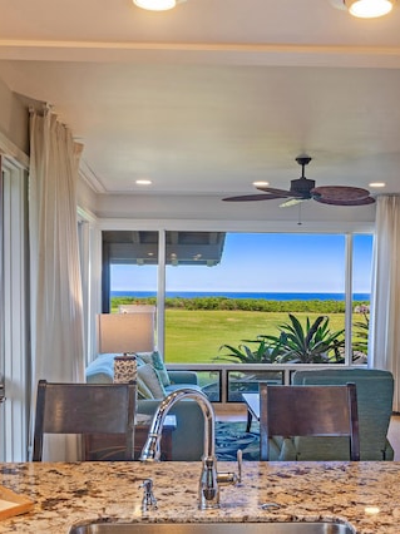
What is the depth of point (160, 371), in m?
6.098
